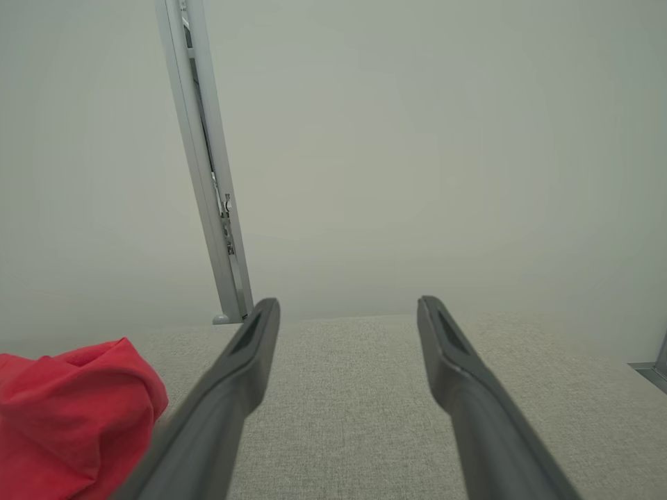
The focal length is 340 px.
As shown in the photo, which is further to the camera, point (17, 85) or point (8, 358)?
point (17, 85)

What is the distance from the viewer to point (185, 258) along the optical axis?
0.726 metres

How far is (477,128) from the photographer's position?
62.0 centimetres

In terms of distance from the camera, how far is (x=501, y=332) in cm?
41.6

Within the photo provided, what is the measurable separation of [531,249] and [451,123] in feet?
1.007

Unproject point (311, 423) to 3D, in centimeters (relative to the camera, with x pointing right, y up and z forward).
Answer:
(-1.8, -14.3, 28.2)

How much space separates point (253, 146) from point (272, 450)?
53.8cm

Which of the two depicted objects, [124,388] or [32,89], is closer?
[124,388]

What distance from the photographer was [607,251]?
0.681 meters

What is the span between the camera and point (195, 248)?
0.718 meters

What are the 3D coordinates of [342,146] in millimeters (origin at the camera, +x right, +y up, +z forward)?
(15, 193, 646)

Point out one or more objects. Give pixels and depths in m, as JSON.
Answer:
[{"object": "garment", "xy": [60, 410], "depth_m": 0.174}]

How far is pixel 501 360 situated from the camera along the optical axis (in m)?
0.355

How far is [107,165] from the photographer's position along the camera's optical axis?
663 millimetres

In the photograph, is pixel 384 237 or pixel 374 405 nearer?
pixel 374 405

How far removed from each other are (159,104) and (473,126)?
0.573 meters

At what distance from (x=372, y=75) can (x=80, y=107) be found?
0.537m

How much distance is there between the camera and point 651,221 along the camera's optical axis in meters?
0.655
